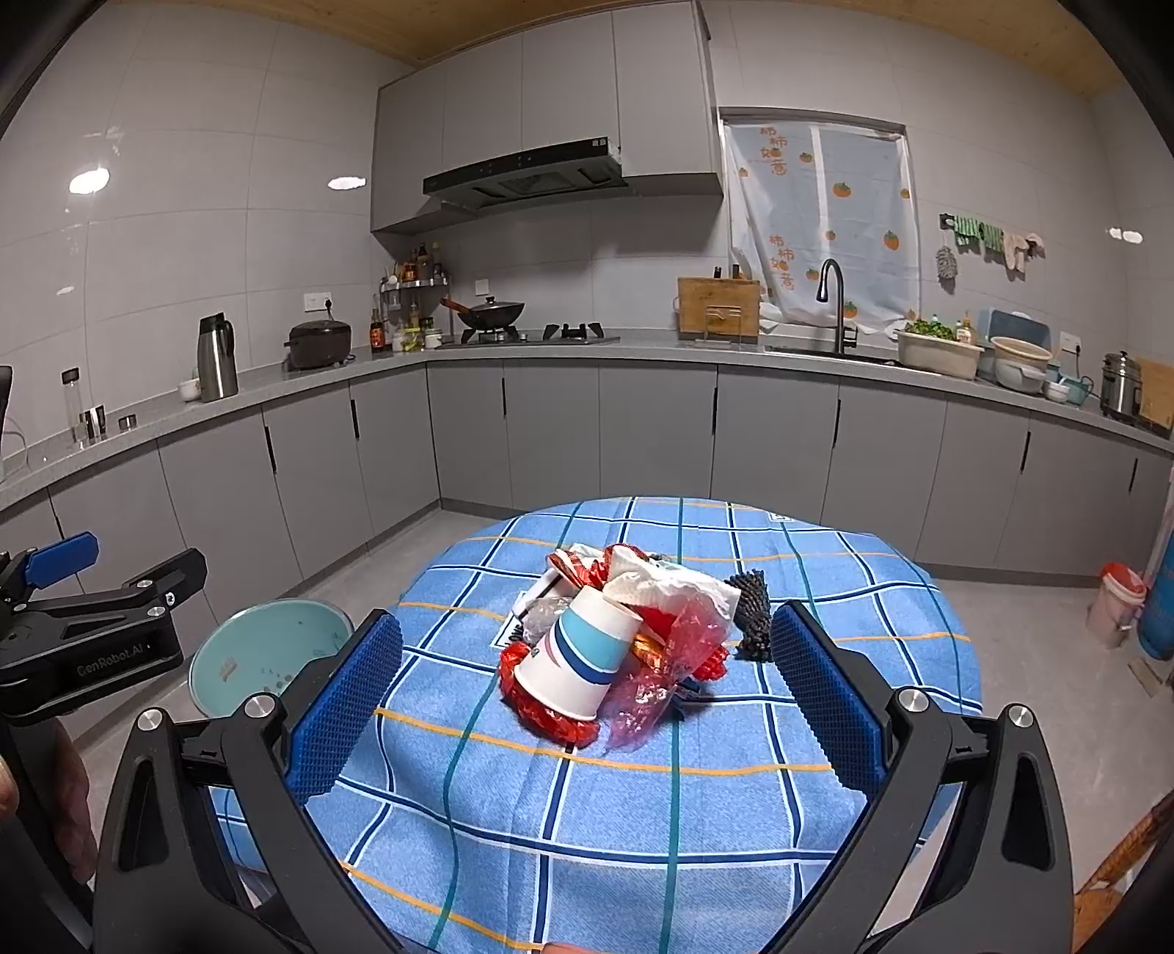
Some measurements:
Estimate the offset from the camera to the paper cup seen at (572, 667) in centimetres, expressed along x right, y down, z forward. (-0.6, 13.1, 30.1)
